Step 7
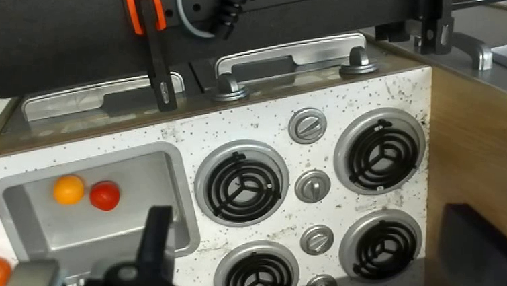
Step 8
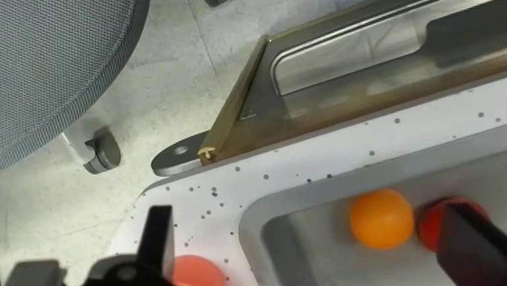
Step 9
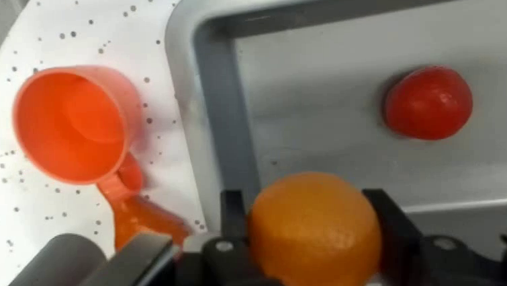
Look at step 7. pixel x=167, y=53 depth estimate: 48 centimeters
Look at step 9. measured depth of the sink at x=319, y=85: 29 centimeters
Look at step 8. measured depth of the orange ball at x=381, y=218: 31 centimeters
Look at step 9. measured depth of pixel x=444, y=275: 11 centimeters
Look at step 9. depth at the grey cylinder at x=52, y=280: 29 centimeters
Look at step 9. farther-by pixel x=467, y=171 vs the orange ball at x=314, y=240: 16 centimeters
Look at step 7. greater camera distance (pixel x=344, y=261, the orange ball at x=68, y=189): pixel x=344, y=261
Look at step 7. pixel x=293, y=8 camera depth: 50 centimeters
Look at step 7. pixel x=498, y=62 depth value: 65 centimeters
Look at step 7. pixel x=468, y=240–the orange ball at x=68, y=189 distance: 59 centimeters
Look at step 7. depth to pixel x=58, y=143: 62 centimeters
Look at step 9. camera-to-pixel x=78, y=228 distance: 32 centimeters
